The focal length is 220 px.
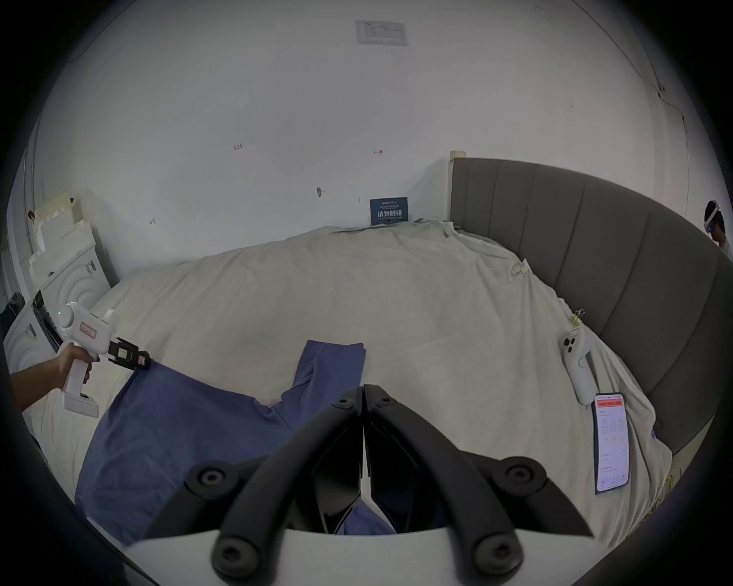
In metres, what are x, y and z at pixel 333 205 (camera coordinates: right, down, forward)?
(-0.150, -0.395, 0.913)

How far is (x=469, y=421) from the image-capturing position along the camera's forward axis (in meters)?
0.22

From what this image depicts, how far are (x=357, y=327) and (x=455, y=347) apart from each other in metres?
0.17

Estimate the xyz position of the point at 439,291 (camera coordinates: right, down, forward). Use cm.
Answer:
(15.4, -0.4, 44.1)

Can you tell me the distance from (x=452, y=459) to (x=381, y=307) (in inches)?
14.62

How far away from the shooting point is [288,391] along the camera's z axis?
0.28 meters

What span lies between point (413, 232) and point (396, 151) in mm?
399

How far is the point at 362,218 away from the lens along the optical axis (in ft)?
3.15

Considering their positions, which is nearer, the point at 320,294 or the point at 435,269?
the point at 320,294

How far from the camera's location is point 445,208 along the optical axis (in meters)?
0.97

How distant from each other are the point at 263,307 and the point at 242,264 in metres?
0.33

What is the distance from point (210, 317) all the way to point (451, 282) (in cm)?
57.1

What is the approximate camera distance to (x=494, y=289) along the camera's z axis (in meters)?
0.42

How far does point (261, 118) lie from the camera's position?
647mm

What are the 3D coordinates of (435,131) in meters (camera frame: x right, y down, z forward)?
(0.307, -0.731, 0.765)

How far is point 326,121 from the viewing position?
2.315 feet

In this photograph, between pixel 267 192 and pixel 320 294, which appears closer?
pixel 320 294

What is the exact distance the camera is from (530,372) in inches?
10.00

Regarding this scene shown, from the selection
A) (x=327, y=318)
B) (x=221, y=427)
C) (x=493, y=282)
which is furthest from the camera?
(x=493, y=282)

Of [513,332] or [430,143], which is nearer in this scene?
[513,332]

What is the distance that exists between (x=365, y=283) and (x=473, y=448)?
1.279 feet

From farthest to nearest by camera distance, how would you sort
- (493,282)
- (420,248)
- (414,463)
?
1. (420,248)
2. (493,282)
3. (414,463)

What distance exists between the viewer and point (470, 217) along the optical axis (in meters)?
0.71
